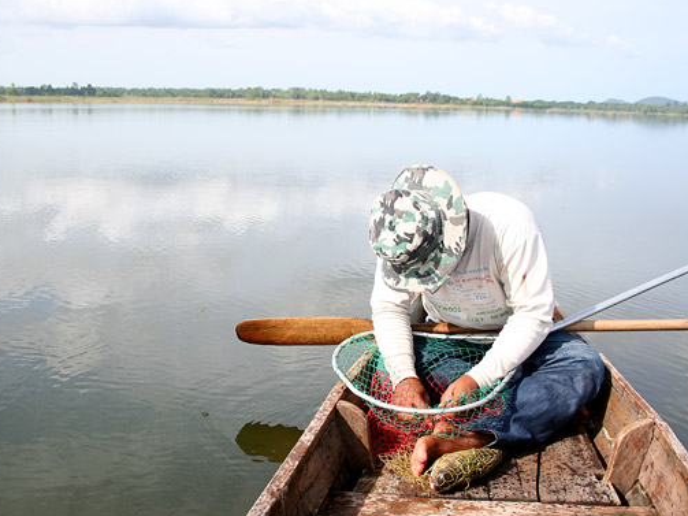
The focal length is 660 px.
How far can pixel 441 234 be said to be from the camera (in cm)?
274

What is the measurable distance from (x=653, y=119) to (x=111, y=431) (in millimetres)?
73170

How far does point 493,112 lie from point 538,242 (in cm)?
7696

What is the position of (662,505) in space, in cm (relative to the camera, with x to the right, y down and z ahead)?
(125, 97, 266)

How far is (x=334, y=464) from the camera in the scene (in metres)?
2.92

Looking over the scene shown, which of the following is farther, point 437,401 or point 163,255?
point 163,255

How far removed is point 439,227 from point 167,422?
8.63 feet

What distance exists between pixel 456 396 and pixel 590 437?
1.11m

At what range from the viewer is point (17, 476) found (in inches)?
148

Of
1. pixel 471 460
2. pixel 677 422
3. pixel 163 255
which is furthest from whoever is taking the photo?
pixel 163 255

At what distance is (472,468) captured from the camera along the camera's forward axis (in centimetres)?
279

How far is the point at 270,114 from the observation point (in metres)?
52.2

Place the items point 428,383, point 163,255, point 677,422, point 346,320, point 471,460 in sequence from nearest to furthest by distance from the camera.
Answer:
point 471,460
point 428,383
point 346,320
point 677,422
point 163,255

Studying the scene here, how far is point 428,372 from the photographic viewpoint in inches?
131

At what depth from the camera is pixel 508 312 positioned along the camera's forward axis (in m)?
3.19

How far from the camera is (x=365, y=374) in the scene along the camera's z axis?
3688 millimetres

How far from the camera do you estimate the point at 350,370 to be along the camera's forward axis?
12.0 ft

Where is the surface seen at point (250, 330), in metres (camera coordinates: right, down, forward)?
(-0.58, 0.45, 4.09)

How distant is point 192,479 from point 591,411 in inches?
90.2

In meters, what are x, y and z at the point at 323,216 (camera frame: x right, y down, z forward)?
(-0.33, -0.66, 10.65)

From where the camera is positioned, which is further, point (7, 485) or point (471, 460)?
point (7, 485)

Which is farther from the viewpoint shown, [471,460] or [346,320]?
[346,320]

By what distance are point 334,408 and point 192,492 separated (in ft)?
4.22
